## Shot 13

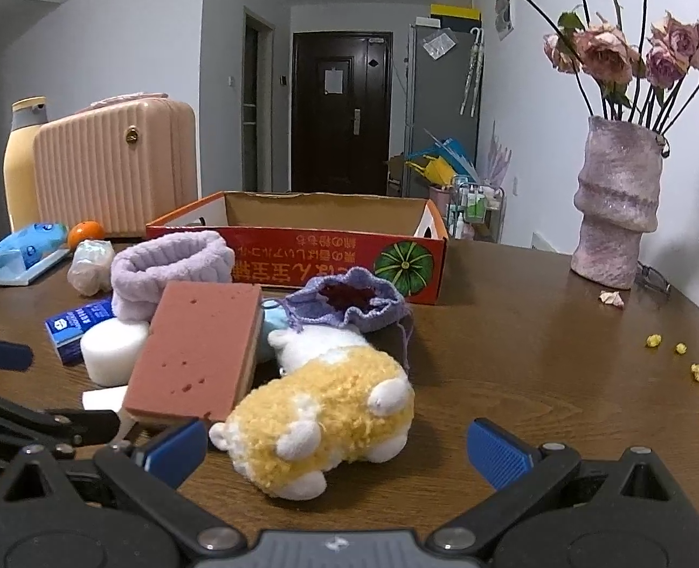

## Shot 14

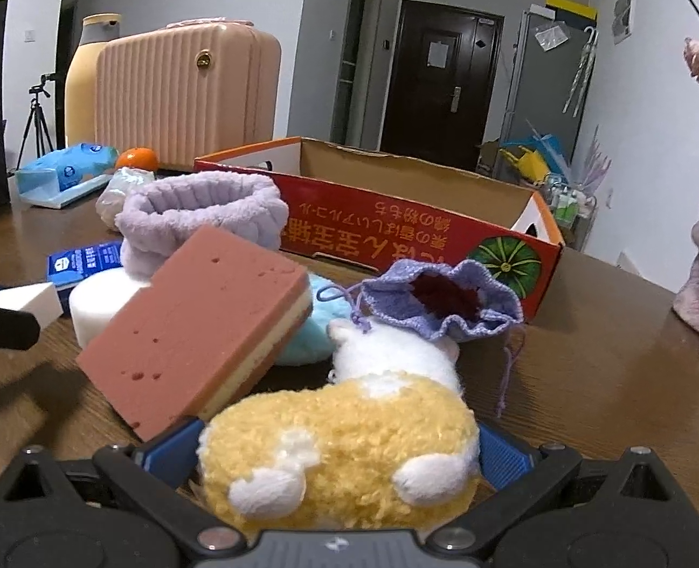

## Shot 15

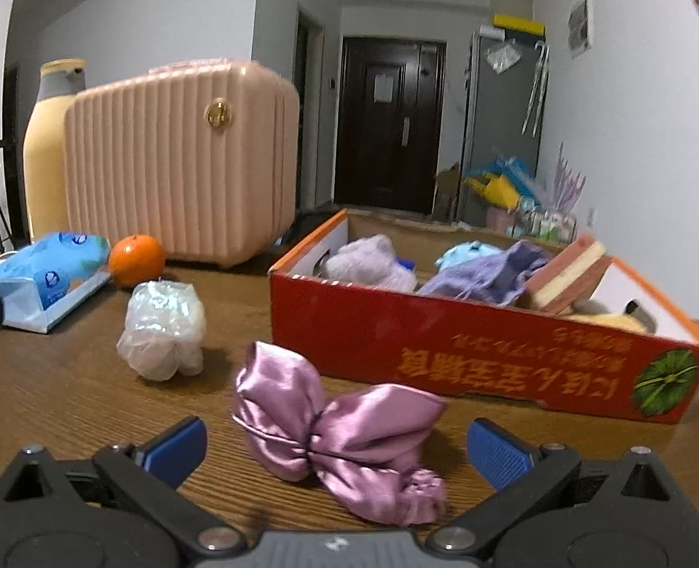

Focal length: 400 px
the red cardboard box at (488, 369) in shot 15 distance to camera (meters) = 0.240
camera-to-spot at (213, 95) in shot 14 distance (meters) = 0.482
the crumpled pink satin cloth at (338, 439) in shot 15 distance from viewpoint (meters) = 0.160
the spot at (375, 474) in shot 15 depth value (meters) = 0.154
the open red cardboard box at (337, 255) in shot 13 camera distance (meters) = 0.397
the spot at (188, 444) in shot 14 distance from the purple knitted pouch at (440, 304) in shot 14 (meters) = 0.122
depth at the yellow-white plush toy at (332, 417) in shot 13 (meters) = 0.182
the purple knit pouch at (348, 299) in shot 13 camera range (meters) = 0.274
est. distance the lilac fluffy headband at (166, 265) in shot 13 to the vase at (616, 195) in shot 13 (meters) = 0.545
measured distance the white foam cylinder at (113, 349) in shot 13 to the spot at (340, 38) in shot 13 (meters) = 4.949
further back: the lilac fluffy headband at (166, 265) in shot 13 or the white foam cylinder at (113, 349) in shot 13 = lilac fluffy headband
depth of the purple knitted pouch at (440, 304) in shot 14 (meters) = 0.179
